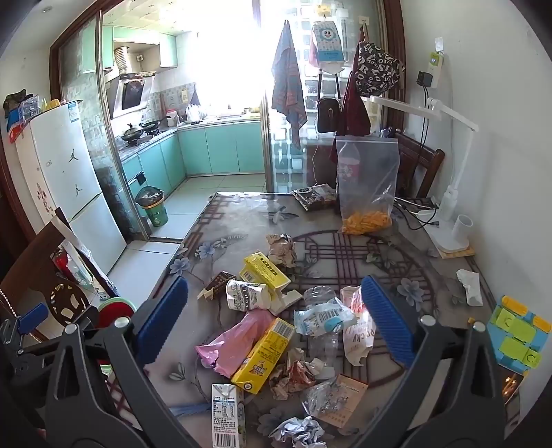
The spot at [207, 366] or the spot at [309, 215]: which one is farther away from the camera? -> spot at [309, 215]
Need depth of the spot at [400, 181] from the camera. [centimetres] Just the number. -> 89.6
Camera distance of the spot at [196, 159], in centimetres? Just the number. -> 276.7
